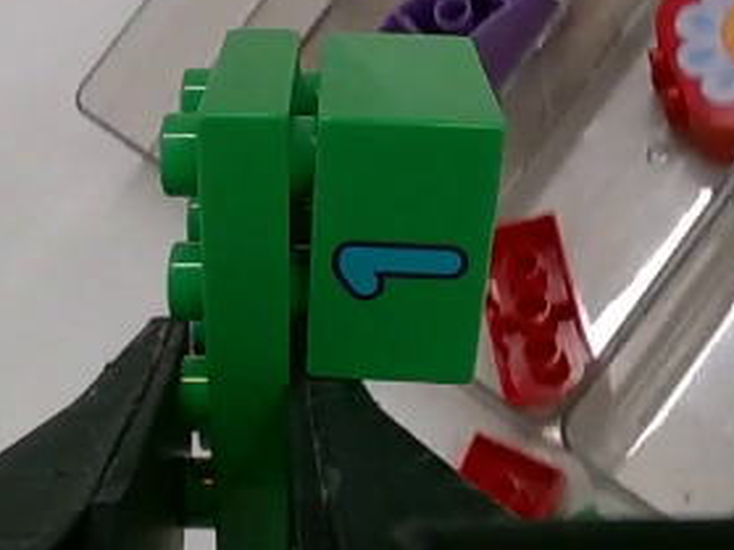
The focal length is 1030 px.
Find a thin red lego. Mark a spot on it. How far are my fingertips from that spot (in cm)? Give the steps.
Where the fingertips would meet: pixel (235, 343), depth ≈ 14.9 cm
Thin red lego: pixel (535, 319), depth ≈ 35.8 cm
Forward = object depth − fingertip depth = 35.8 − 14.9 = 20.9 cm
Right of the fingertips ≈ 9.6 cm
Down from the fingertips ≈ 1.5 cm
Total distance = √(forward² + right² + down²) = √(20.9² + 9.6² + 1.5²) = 23.0 cm
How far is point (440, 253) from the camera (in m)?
0.108
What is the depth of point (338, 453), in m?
0.093
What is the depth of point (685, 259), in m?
0.338
